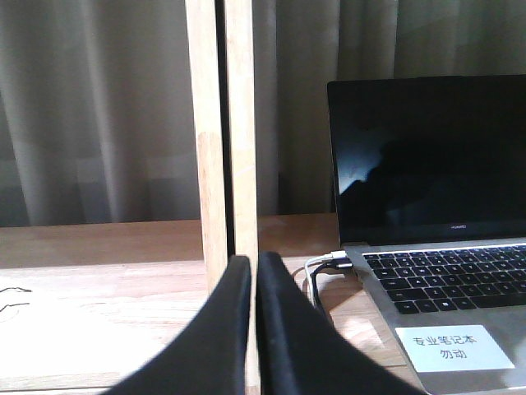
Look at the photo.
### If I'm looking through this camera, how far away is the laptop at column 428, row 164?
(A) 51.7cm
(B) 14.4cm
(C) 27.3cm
A

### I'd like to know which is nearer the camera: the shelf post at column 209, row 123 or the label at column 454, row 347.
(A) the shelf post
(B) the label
A

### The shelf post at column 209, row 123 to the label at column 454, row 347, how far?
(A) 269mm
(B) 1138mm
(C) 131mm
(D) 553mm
A

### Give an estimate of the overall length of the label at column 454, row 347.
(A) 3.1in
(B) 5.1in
A

